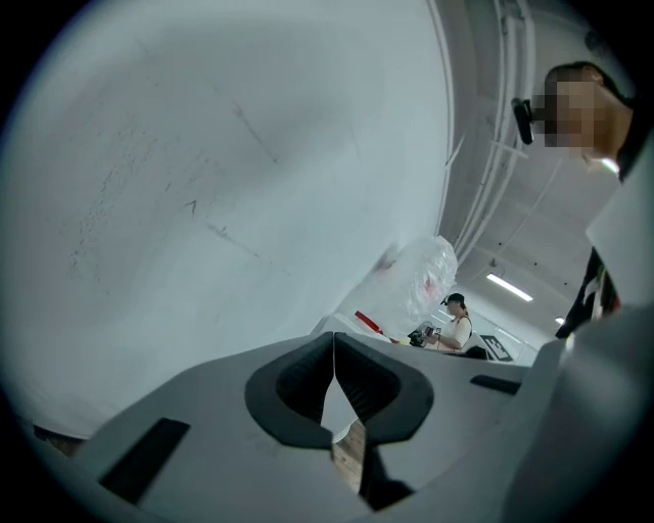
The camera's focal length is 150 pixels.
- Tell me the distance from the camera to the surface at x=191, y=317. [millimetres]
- 194mm
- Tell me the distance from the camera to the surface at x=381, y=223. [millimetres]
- 516mm
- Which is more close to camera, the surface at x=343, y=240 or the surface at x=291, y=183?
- the surface at x=291, y=183
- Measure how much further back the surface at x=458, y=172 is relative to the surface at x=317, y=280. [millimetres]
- 755mm
